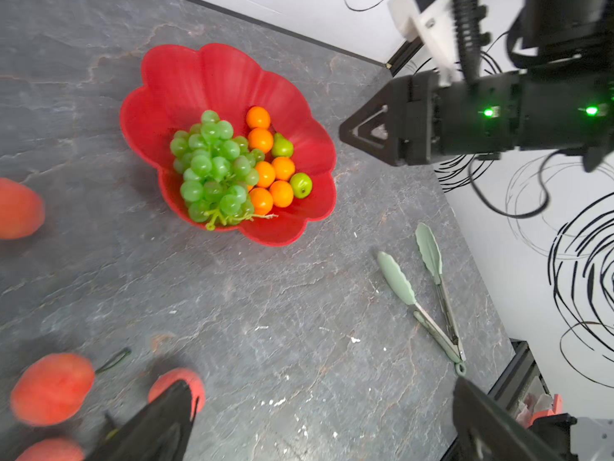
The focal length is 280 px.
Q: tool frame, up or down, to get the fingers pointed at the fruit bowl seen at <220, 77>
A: up
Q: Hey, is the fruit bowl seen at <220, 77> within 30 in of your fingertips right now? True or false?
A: true
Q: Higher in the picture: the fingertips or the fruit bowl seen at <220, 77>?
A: the fruit bowl seen at <220, 77>
